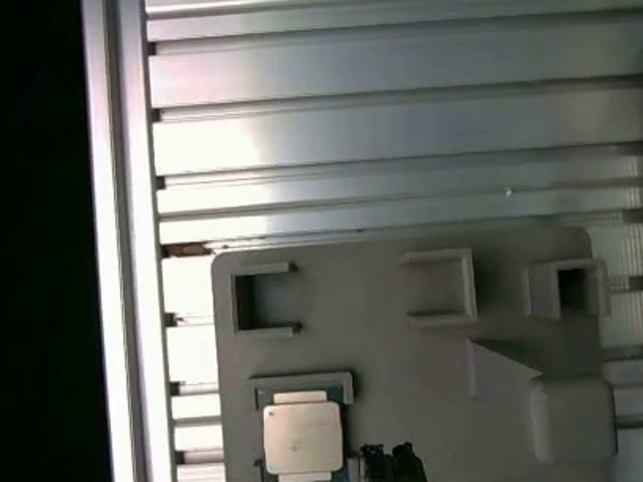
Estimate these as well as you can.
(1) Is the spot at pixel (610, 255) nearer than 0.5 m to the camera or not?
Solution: yes
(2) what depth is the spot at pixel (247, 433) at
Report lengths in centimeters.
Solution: Maybe 34.9 cm.
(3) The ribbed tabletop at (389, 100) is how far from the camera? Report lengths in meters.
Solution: About 0.364 m from the camera.
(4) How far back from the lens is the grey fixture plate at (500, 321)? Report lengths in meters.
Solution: The grey fixture plate at (500, 321) sits about 0.351 m away.
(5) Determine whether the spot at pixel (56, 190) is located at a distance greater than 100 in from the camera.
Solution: no
